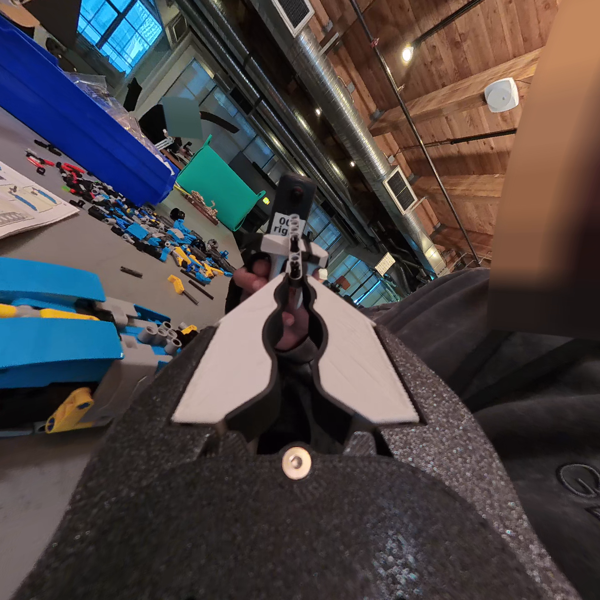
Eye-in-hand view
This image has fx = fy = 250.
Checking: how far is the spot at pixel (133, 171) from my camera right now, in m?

0.466 meters

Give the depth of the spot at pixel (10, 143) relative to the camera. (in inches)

12.5 inches

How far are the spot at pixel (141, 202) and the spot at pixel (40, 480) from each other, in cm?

51.1 centimeters

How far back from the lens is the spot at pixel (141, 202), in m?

0.494 meters

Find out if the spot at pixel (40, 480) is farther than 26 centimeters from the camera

no

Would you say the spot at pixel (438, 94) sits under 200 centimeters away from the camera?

no

